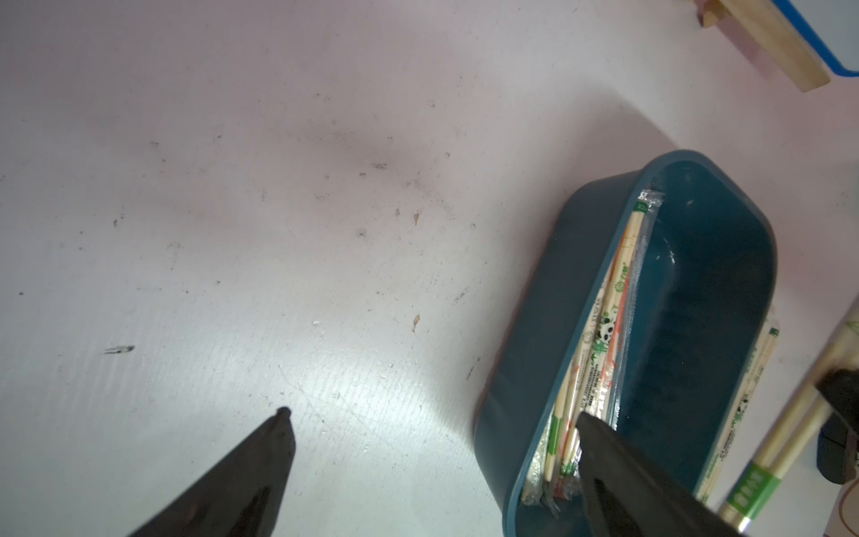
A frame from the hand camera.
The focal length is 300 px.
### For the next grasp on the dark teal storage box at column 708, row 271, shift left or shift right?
right

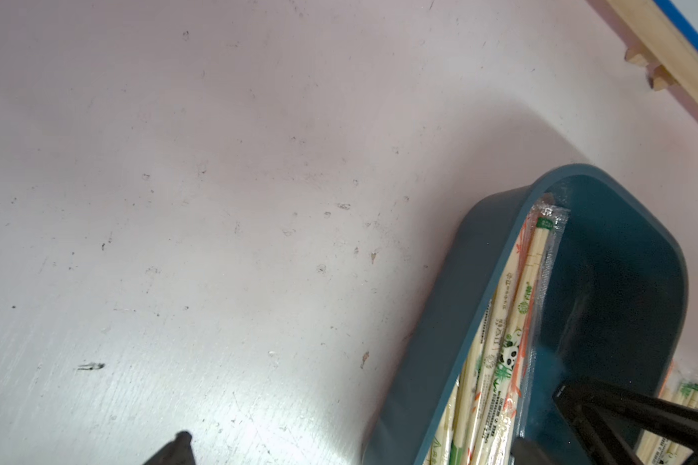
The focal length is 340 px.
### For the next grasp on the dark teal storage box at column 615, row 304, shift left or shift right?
right

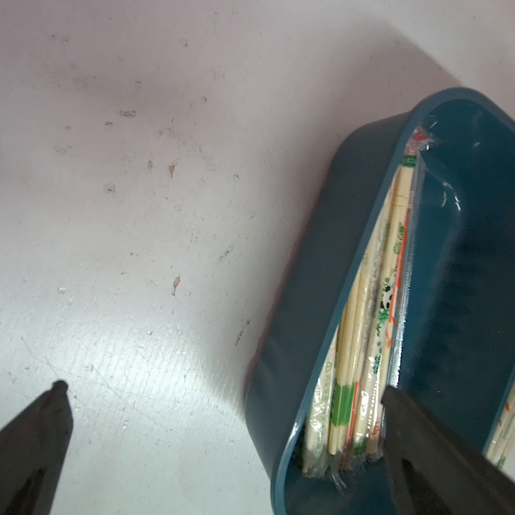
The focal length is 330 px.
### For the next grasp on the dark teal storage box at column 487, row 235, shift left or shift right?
right

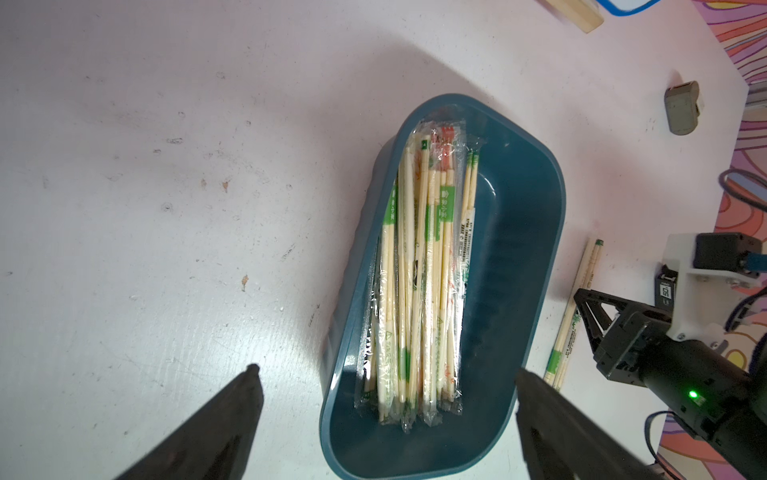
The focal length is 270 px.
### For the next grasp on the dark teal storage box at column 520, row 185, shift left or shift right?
right

